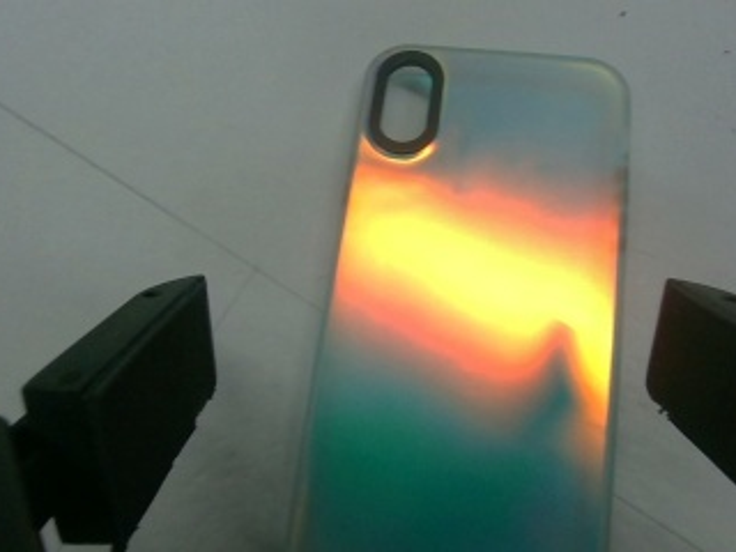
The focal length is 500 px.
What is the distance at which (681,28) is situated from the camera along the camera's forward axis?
15.0 centimetres

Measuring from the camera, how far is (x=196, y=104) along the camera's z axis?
0.157m

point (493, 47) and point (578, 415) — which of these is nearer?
point (578, 415)

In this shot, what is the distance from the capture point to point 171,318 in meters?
0.080

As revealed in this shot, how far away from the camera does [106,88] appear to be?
16.1 centimetres

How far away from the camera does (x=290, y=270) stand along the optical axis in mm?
143

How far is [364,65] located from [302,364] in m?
0.093

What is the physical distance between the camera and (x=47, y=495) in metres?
0.064

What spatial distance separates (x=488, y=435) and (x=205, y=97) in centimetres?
13.0

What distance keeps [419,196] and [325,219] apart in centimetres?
2.8

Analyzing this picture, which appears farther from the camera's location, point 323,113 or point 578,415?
point 323,113

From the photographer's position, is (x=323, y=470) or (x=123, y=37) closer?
(x=323, y=470)

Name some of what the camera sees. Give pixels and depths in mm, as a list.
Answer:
- iridescent phone case [481, 311]: 131 mm

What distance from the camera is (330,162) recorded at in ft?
0.490

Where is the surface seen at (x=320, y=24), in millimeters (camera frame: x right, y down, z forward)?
(-15, -81, 160)

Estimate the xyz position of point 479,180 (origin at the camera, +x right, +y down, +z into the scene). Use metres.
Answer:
(0.031, -0.027, 0.139)

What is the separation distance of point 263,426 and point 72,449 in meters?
0.075

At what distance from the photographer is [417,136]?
149 mm
